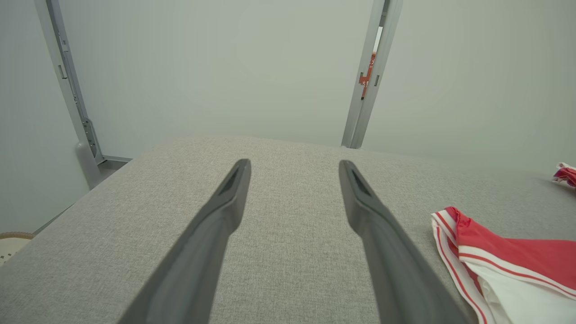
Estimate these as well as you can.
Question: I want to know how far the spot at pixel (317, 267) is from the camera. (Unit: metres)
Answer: About 0.227 metres.

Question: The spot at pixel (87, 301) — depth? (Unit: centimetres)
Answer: About 18.1 centimetres.

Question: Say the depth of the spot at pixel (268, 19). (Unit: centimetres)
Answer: About 64.8 centimetres.

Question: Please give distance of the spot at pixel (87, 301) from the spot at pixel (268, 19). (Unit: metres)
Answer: About 0.720 metres.

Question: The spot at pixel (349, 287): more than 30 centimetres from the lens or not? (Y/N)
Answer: N.

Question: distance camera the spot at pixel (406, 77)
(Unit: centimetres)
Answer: About 70.2 centimetres.

